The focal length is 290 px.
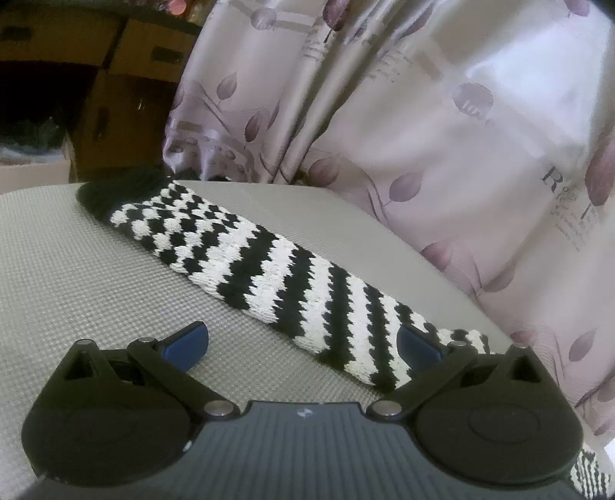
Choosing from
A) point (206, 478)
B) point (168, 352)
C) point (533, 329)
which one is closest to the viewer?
point (206, 478)

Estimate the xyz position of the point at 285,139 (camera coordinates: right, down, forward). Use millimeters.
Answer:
(-30, -232, 543)

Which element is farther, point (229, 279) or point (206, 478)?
point (229, 279)

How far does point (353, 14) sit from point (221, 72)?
15.18 inches

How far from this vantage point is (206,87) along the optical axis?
64.7cm

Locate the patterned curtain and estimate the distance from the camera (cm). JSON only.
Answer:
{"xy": [422, 115], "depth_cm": 47.1}

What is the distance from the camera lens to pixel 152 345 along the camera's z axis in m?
0.090

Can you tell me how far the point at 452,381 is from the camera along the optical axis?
0.068 meters

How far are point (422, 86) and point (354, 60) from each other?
0.463 feet

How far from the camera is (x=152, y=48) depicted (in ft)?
1.598

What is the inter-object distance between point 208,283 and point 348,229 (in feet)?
0.966

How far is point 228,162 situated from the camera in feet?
2.441

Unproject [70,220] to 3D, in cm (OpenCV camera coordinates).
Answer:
(-16.6, -2.5, 15.7)

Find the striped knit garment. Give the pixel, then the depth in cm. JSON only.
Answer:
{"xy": [246, 260], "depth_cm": 21.3}

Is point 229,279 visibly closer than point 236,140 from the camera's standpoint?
Yes

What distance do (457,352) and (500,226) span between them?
515 mm

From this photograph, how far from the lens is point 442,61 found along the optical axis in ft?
1.352

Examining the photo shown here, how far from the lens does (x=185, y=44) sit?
535 millimetres

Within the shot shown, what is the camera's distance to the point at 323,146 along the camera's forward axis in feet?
1.757
